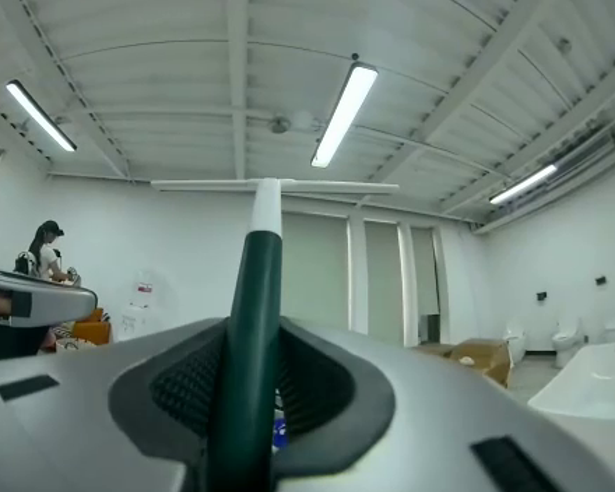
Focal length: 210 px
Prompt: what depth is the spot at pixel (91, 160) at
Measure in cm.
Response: 202.6 cm

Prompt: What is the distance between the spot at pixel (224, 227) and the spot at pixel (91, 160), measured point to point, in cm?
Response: 250.3 cm

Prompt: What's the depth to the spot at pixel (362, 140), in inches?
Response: 86.8 in

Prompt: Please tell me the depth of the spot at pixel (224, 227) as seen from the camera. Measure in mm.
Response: 2787 mm

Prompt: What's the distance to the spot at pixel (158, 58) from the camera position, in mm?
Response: 989 mm

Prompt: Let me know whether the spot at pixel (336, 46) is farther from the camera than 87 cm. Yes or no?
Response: Yes

